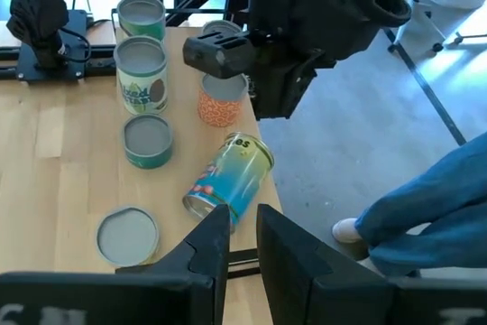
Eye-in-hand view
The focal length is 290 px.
Relative to the gripper's current aim, how far over and up or down is the red-orange can located at (220, 101)?
0.2 centimetres left / 0.4 centimetres up
In the direction the gripper is pointing, how far off is the red-orange can located at (220, 101)?
A: 134.3 centimetres B: 13.3 centimetres C: 28.8 centimetres D: 62.2 centimetres
C: 28.8 centimetres
